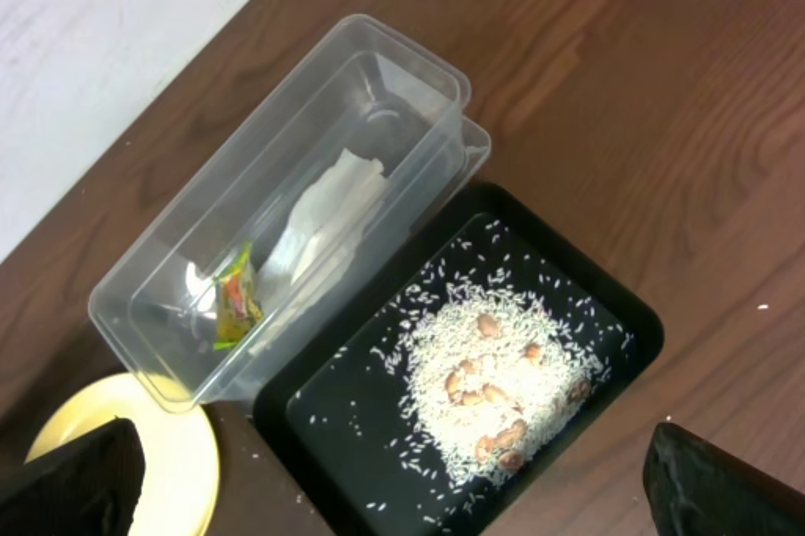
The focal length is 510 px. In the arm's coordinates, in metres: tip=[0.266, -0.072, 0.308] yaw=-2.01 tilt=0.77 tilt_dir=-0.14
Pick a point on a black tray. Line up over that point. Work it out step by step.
Black tray: at (334, 387)
Where the gripper would land: (500, 445)
Gap right in the image ~ -0.134 m
Gap up in the image ~ 0.045 m
Image right, in the arm's axes = (cos(yaw), sin(yaw)) = (cos(-2.01), sin(-2.01)) = (-0.425, -0.905)
Image up, in the arm's axes = (-sin(yaw), cos(yaw)) = (0.905, -0.425)
Move = gap right * image right + gap up * image up = -0.134 * (-0.425, -0.905) + 0.045 * (0.905, -0.425) = (0.098, 0.102) m
New position = tip + move = (0.266, -0.072) + (0.098, 0.102) = (0.364, 0.030) m
Length of the move = sqrt(0.098**2 + 0.102**2) = 0.141 m
Lined up before moving (within 0.02 m)? 0.141 >= 0.02, so no
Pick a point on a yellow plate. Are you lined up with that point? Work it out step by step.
Yellow plate: at (173, 513)
Where the gripper would land: (500, 445)
Gap right in the image ~ -0.276 m
Gap up in the image ~ -0.060 m
Image right, in the arm's axes = (cos(yaw), sin(yaw)) = (cos(-2.01), sin(-2.01)) = (-0.425, -0.905)
Image up, in the arm's axes = (-sin(yaw), cos(yaw)) = (0.905, -0.425)
Move = gap right * image right + gap up * image up = -0.276 * (-0.425, -0.905) + (-0.060) * (0.905, -0.425) = (0.063, 0.275) m
New position = tip + move = (0.266, -0.072) + (0.063, 0.275) = (0.329, 0.203) m
Length of the move = sqrt(0.063**2 + 0.275**2) = 0.282 m
Lined up (within 0.02 m)? 0.282 >= 0.02, so no
